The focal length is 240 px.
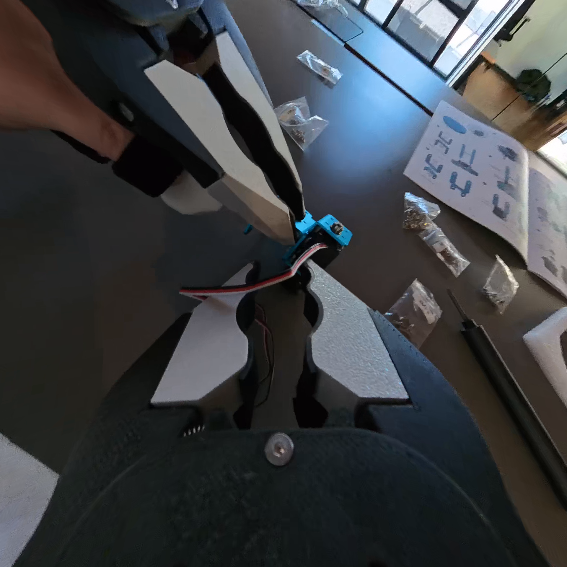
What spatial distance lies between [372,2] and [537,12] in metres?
2.329

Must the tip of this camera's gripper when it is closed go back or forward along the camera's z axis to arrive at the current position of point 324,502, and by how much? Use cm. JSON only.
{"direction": "back", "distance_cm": 11.0}

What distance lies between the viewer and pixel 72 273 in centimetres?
14.3

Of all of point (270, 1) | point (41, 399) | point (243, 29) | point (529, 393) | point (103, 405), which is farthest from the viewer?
point (270, 1)

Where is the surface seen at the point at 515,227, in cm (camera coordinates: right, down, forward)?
(31.1, -7.5, 31.9)

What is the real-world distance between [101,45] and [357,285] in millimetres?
197

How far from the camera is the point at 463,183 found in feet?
1.098

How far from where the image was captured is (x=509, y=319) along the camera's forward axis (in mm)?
259

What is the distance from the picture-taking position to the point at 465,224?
0.304 meters

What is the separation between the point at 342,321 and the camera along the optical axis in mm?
89

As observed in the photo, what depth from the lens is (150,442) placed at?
0.055 meters

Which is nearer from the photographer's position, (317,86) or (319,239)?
(319,239)

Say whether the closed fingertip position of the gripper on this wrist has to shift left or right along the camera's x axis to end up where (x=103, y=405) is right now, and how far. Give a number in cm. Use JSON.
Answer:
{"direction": "left", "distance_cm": 4.5}

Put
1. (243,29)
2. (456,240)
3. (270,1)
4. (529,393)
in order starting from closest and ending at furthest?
(529,393) < (456,240) < (243,29) < (270,1)

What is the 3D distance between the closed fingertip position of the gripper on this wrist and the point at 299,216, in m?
0.037

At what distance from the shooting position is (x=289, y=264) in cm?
15.7

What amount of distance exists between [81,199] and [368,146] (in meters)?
0.305

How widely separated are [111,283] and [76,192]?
7.2 cm

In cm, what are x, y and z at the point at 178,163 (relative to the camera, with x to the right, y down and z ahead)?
(-4.7, -5.3, 10.5)

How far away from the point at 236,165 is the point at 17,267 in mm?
140

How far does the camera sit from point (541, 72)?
3.269 m

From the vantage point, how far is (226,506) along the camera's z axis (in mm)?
43

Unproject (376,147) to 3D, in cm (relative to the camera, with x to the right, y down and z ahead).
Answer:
(12.0, -17.6, 30.7)

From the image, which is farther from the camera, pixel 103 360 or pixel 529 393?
pixel 529 393

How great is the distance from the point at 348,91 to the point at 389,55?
21.1 centimetres

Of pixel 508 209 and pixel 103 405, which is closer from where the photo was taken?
pixel 103 405

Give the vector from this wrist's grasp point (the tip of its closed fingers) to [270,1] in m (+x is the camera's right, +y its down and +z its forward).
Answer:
(-0.019, -0.423, 0.214)
